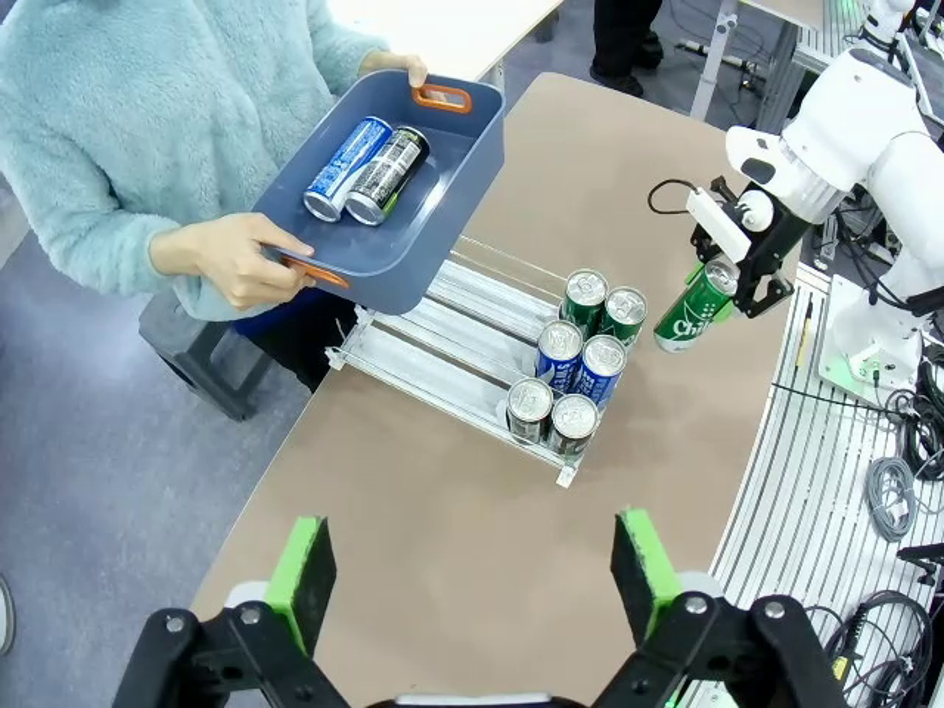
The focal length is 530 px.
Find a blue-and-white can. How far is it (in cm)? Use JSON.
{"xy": [605, 353], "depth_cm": 58.6}
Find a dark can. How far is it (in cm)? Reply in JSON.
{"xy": [372, 198], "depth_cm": 53.9}
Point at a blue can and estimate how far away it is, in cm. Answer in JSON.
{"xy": [326, 195], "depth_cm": 54.0}
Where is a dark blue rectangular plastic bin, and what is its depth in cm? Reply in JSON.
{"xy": [362, 251], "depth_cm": 56.5}
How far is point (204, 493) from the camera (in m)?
1.59
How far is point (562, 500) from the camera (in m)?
0.66
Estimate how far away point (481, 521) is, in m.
0.66
